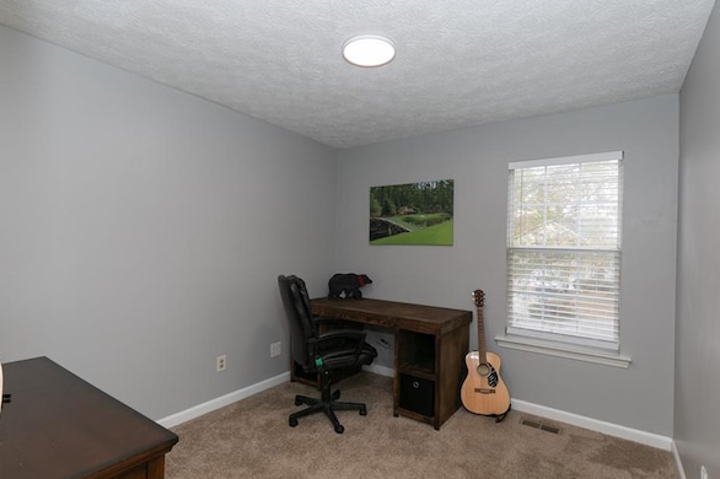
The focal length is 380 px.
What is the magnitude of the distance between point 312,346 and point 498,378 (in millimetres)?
1430

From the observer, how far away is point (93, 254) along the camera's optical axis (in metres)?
2.19

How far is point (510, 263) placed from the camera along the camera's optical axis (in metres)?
3.02

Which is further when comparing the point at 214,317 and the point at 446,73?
the point at 214,317

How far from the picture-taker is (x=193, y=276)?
2.69 meters

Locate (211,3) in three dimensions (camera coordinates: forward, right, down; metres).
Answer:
(1.60, -0.63, -1.01)

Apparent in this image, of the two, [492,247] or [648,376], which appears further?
[492,247]

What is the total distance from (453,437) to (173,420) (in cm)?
190

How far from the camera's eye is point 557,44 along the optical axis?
1888 mm

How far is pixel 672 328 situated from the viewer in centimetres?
243

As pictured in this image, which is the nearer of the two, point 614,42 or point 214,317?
point 614,42

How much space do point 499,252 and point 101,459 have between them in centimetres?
281

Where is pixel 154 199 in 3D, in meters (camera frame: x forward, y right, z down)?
(2.46, -1.34, -0.26)

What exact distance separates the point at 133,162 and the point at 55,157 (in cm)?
40

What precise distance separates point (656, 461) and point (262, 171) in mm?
3363

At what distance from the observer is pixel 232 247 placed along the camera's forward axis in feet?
9.72

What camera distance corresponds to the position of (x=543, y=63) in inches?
81.9

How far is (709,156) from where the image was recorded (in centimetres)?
163

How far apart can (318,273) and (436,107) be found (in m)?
1.93

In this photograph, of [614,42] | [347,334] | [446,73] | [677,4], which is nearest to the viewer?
[677,4]

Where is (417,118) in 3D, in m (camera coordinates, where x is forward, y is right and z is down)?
(3.02, 0.46, -0.97)

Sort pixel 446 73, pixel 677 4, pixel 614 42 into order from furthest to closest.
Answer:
pixel 446 73 > pixel 614 42 > pixel 677 4

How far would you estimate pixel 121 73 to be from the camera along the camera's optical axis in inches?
89.9
